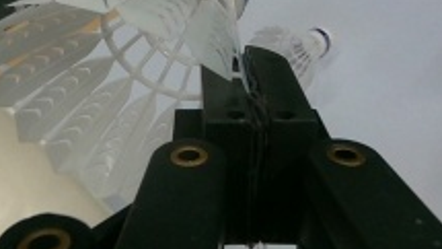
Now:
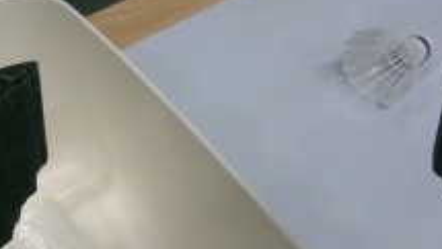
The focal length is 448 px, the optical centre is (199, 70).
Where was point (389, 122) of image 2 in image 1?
hidden
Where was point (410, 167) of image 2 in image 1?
hidden
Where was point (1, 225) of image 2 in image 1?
on the gripper
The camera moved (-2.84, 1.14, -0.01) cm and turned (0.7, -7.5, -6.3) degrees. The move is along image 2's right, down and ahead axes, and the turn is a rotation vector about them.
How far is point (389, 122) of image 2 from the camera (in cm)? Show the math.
In image 1: hidden, so can't triangulate
Depth by eye ≈ 35.4 cm
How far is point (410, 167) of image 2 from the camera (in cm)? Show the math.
In image 1: hidden, so can't triangulate
Depth by eye ≈ 32.4 cm
